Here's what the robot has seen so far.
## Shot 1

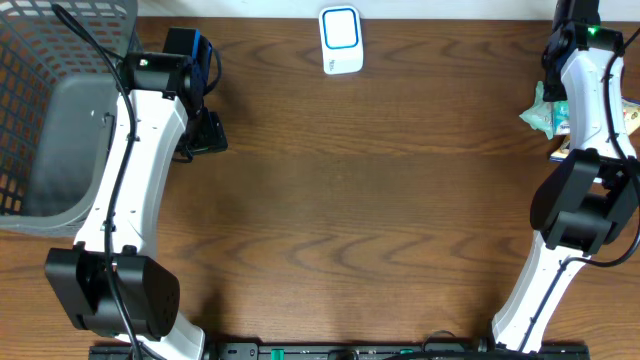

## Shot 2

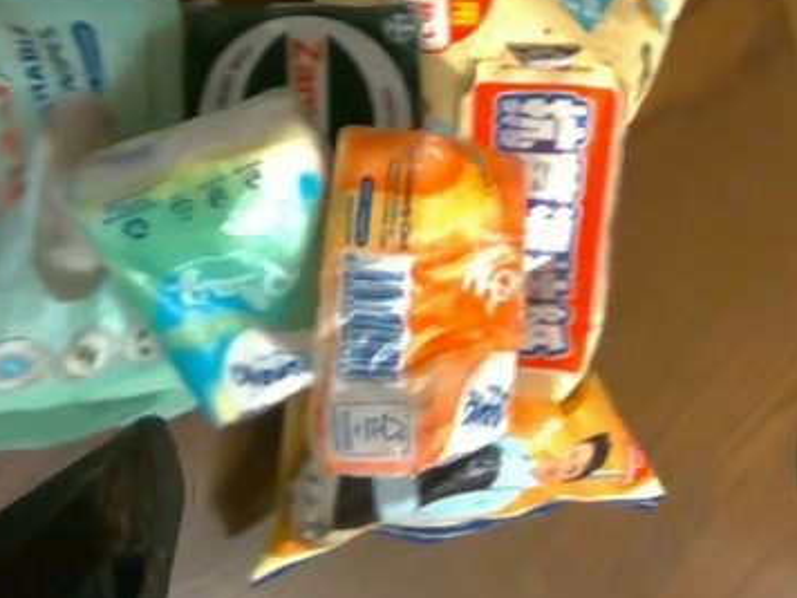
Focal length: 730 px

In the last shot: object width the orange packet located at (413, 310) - 0.047 metres
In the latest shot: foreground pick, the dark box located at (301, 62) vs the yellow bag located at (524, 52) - the dark box
